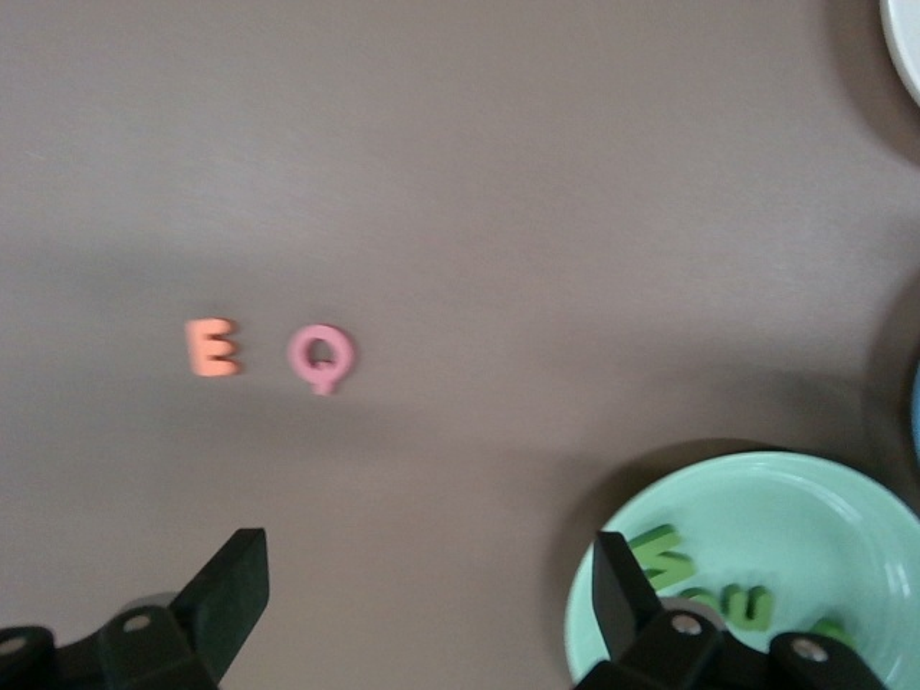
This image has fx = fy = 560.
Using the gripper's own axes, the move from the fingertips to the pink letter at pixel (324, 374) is 7 centimetres to the left, 4 centimetres up and 15 centimetres forward.
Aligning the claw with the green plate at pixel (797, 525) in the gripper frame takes 20 centimetres to the right and 5 centimetres down.
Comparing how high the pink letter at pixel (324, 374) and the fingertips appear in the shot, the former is higher.
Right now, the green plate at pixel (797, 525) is 25 centimetres from the gripper tips.
